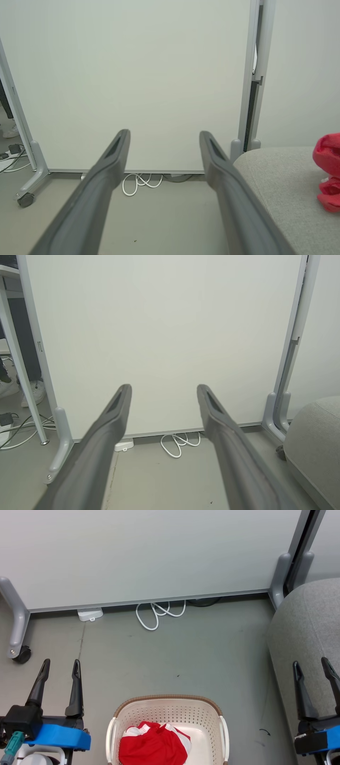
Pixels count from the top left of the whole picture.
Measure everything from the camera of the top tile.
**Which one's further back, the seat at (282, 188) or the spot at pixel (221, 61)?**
spot at pixel (221, 61)

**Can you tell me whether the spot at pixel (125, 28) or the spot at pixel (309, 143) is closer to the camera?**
spot at pixel (125, 28)

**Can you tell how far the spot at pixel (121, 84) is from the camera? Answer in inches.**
27.5

